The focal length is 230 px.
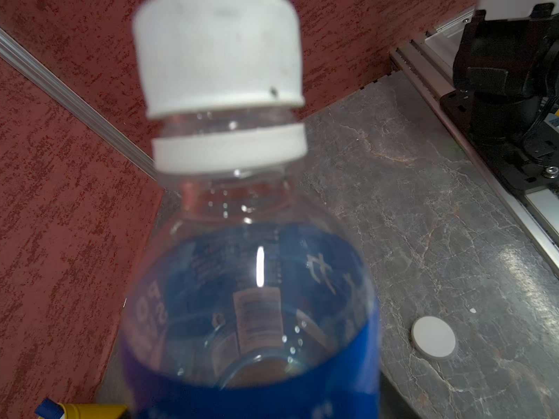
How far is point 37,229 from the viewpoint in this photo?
45.5 cm

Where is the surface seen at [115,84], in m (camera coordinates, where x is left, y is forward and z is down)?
(0.412, 0.569, -0.295)

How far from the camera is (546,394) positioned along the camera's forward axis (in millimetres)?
214

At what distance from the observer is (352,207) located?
396mm

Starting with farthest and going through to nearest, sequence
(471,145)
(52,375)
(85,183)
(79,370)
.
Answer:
(85,183) → (79,370) → (52,375) → (471,145)

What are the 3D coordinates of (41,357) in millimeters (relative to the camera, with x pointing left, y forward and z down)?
(436, 408, 252)

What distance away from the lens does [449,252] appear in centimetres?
30.0

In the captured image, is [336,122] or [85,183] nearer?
[336,122]

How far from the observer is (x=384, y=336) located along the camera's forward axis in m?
0.28

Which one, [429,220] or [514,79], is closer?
[514,79]

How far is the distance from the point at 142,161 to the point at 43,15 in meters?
0.36

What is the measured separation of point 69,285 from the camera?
1.563 feet

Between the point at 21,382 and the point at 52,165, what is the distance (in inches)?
15.79

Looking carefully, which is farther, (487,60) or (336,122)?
(336,122)

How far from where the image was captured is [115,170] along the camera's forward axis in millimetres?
653

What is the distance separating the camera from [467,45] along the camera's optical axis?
270mm

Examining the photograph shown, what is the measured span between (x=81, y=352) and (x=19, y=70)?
603 mm

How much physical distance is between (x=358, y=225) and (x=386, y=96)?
0.28 metres

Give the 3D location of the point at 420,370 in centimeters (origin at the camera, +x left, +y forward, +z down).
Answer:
(-14.7, 25.6, 15.8)

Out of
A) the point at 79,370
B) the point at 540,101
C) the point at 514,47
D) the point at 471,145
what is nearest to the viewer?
the point at 514,47

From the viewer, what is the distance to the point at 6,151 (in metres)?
0.44

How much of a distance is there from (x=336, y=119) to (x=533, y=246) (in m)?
0.37

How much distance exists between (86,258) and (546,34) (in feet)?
2.57
